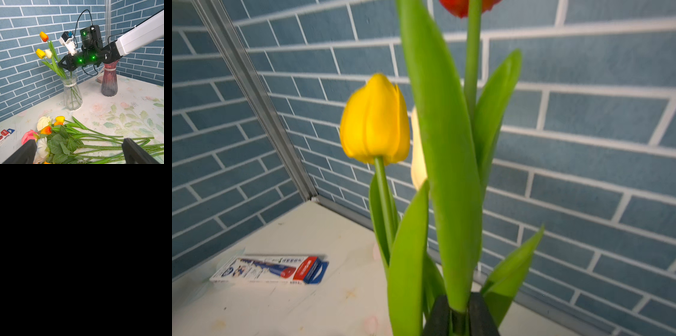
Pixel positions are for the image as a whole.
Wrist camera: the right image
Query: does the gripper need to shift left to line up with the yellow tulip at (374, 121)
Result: Yes
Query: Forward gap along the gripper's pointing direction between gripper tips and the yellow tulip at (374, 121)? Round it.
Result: About 4 cm.
